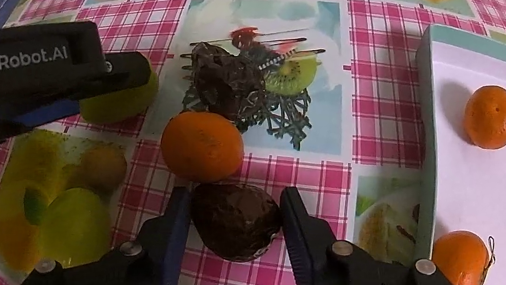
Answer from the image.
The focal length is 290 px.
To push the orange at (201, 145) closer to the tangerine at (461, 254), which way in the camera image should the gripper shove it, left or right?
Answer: Right.
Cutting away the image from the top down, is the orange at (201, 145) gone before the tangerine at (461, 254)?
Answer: Yes.
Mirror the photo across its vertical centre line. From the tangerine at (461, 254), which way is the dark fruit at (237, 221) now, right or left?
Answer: Right.
